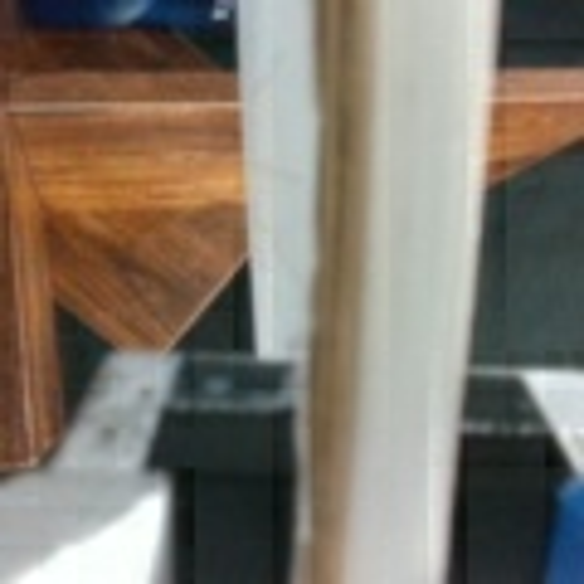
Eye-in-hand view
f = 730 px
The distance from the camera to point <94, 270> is 0.391 m.
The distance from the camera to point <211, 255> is 0.401 m.
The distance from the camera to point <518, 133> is 0.329 m.
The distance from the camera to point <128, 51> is 0.396 m.
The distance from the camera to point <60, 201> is 0.361 m.
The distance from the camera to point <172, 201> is 0.387 m.
